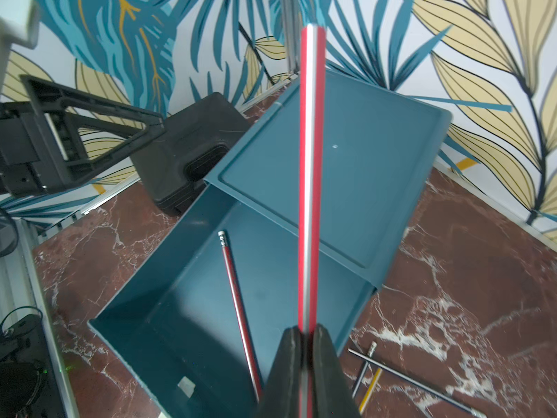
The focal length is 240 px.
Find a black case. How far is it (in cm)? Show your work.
Location: (173, 163)
Endpoints: (148, 193), (232, 105)
Span in the image = √((232 - 148)² + (193 - 105)²) = 122 px
Physical span ≈ 23.8 cm
Depth = focal length · physical span / span in the image = 240 · 23.8 / 122 = 46.8 cm
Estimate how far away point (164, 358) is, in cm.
21.6
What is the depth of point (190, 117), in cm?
50.8
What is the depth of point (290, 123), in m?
0.263
